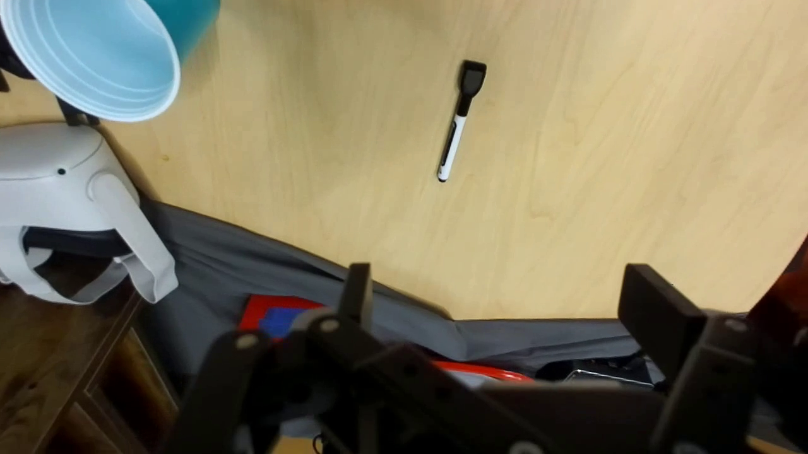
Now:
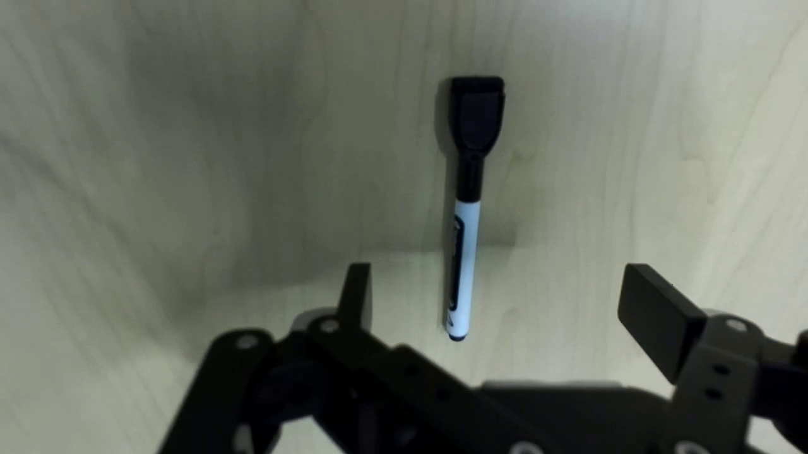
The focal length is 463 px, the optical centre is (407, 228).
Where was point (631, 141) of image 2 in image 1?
[541, 106]
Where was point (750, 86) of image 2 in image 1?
[598, 94]
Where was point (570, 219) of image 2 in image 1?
[507, 136]
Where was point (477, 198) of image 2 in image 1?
[465, 115]
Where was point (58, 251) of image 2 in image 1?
[278, 93]
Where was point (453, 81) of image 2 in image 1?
[465, 61]
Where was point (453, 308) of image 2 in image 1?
[443, 164]
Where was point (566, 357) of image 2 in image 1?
[493, 208]
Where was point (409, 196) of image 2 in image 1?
[436, 106]
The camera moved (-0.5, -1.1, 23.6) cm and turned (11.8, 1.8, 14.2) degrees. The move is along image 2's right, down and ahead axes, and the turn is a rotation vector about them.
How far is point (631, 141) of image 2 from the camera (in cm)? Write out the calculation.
Match in image 1: (541, 106)
Lens distortion: small
With the camera's turn undone = (541, 106) rotated by (-11.8, -1.8, -14.2) degrees = (500, 178)
Shift in x = 500 - 631 = -131 px
Pixels from centre = 500 - 407 = 93 px
Depth = (focal length * move right - pixels from centre * move ahead) / shift = (463 * (-0.5) - 93 * 23.6) / (-131) = (-231.5 - 2194.8) / (-131) = -2426.3 / (-131) = 18.5 cm
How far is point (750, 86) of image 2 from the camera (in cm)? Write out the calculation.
Match in image 1: (598, 94)
Lens distortion: small
With the camera's turn undone = (598, 94) rotated by (-11.8, -1.8, -14.2) degrees = (548, 155)
Shift in x = 548 - 750 = -202 px
Pixels from centre = 548 - 407 = 141 px
Depth = (focal length * move right - pixels from centre * move ahead) / shift = (463 * (-0.5) - 141 * 23.6) / (-202) = (-231.5 - 3327.6) / (-202) = -3559.1 / (-202) = 17.6 cm
